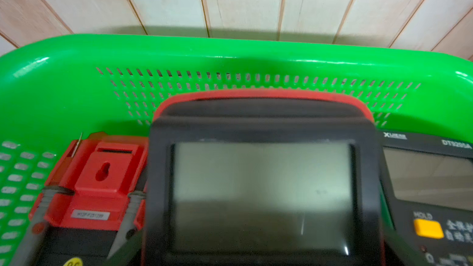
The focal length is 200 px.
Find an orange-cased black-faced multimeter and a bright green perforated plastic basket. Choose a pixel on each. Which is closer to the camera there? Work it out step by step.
Orange-cased black-faced multimeter: pixel (262, 201), depth ≈ 6.1 cm
Bright green perforated plastic basket: pixel (74, 85), depth ≈ 14.7 cm
Depths: 6.1 < 14.7
Closer: orange-cased black-faced multimeter
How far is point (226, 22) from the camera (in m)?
0.206
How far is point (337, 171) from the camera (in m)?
0.063
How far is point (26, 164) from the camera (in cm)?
14.4
